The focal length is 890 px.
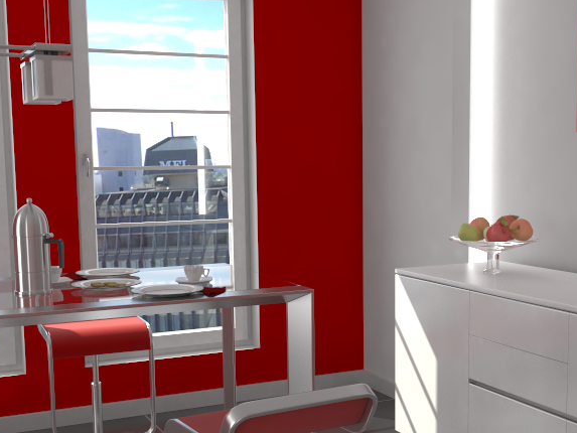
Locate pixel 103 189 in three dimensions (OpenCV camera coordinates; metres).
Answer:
(-1.00, -0.14, 4.92)

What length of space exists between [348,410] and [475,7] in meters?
3.06

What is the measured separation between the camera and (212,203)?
5.17 metres

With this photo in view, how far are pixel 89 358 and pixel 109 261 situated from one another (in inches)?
21.6

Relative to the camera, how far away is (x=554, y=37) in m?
4.11

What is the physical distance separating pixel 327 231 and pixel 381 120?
73cm

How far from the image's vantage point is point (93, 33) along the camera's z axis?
4.86m

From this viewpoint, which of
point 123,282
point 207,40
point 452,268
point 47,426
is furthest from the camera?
point 207,40

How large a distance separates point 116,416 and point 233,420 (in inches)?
121

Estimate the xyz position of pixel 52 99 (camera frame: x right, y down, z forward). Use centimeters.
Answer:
(-70, -35, 274)

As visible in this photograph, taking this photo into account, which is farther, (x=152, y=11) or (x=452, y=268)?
(x=152, y=11)

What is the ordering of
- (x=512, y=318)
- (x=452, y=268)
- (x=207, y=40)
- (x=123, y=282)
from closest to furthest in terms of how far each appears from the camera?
1. (x=123, y=282)
2. (x=512, y=318)
3. (x=452, y=268)
4. (x=207, y=40)

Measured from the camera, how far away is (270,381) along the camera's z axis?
5.24 meters

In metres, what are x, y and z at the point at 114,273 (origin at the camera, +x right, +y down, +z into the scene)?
(-0.61, 0.20, 3.18)

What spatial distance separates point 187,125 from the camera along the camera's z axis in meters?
5.09

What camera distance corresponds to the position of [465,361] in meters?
3.67

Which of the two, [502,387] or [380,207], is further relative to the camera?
[380,207]

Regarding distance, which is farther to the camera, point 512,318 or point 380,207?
point 380,207

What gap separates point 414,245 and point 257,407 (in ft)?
9.90

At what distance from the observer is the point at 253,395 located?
518 cm

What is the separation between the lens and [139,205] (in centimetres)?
500

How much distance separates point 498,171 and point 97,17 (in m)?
2.26

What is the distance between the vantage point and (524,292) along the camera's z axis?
3374 millimetres
